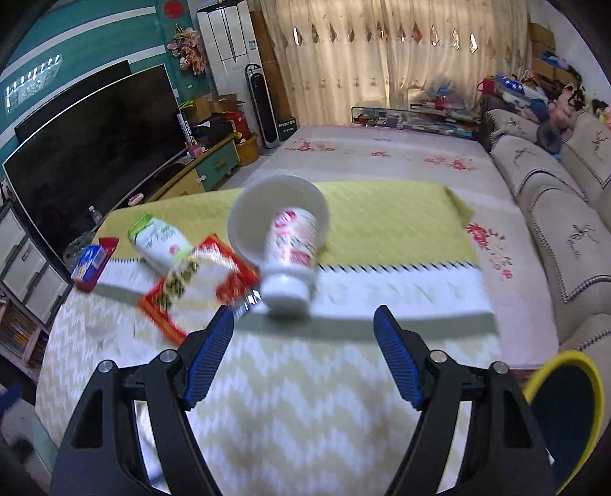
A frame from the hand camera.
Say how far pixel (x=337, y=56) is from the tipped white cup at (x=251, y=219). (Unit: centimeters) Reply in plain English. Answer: roughly 259.1 centimetres
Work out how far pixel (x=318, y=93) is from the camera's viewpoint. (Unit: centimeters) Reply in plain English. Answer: 217.1 centimetres from the camera.
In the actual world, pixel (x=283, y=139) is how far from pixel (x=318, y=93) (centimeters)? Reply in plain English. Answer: Around 67.5 centimetres, point to point.
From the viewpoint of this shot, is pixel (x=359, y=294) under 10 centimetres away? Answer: No.
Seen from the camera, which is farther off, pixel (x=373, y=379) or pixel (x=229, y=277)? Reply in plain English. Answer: Pixel (x=229, y=277), by depth.
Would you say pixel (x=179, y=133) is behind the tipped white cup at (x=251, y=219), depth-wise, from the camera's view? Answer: Yes.
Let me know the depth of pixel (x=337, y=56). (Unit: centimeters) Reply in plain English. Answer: 181.2 centimetres, roughly.
